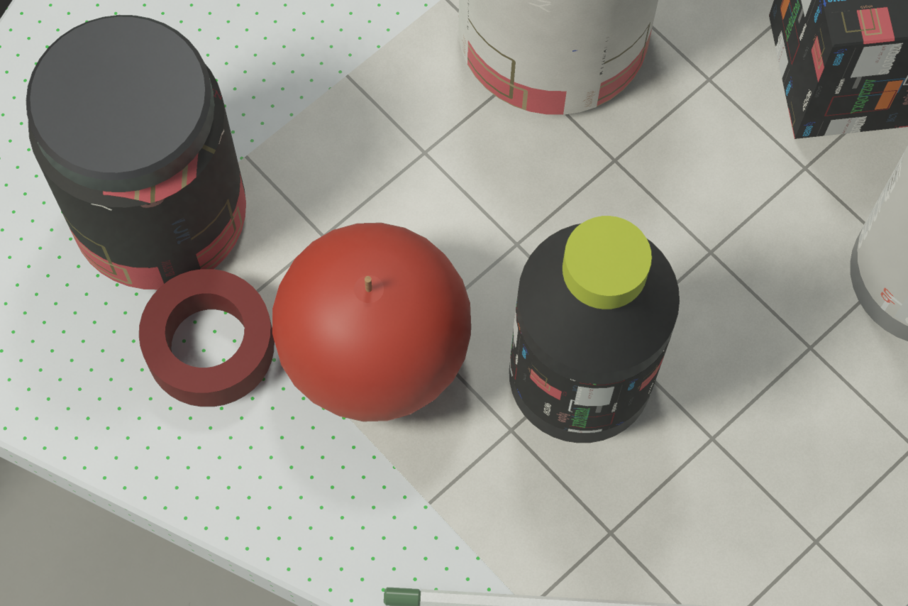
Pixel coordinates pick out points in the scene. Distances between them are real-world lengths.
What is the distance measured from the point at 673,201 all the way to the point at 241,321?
0.190 meters

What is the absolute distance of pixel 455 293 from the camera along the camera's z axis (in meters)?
0.706

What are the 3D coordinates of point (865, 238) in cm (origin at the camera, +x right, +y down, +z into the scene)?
(16.7, -2.6, 74.5)

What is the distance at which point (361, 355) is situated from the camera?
2.254ft

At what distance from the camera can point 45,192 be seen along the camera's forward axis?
0.782m

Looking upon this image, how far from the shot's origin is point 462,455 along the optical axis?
742 mm

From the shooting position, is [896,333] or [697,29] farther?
[697,29]

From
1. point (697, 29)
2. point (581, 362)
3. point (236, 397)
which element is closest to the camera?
point (581, 362)

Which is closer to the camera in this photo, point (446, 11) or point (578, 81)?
point (578, 81)

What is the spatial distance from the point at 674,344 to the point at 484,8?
0.159 metres

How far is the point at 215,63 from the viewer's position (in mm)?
805

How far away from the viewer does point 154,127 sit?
67.0 centimetres

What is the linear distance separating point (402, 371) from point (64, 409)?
0.498ft

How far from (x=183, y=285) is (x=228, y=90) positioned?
0.334 ft

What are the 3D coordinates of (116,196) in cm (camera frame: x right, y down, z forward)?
(-12.5, -3.9, 67.9)

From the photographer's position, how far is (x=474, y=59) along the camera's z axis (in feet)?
2.567

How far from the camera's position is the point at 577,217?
78.0 cm
